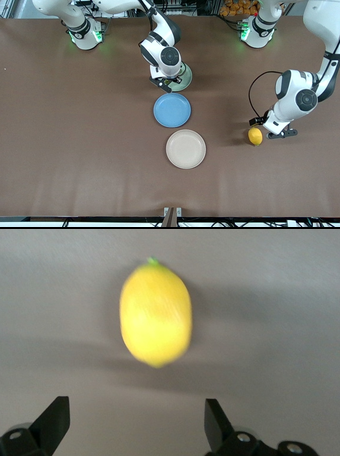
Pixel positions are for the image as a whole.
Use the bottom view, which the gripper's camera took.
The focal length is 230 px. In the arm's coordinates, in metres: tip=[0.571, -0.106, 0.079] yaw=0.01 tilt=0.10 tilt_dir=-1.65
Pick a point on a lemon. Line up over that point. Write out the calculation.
Lemon: at (155, 315)
Spot straight below the gripper: (143, 366)
Gap right in the image ≈ 0.015 m
Gap up in the image ≈ 0.065 m
Image right, in the arm's axes = (cos(yaw), sin(yaw)) = (cos(0.01), sin(0.01)) = (1.000, 0.010)
Image up, in the arm's axes = (-sin(yaw), cos(yaw)) = (-0.010, 1.000)
Move = gap right × image right + gap up × image up = 0.015 × (1.000, 0.010) + 0.065 × (-0.010, 1.000) = (0.014, 0.065) m
Target = tip + move = (0.571, -0.106) + (0.014, 0.065) = (0.585, -0.041) m
Distance to move = √(0.014² + 0.065²) = 0.066 m
Lined up to begin with (within 0.02 m)? 0.066 ≥ 0.02, so no
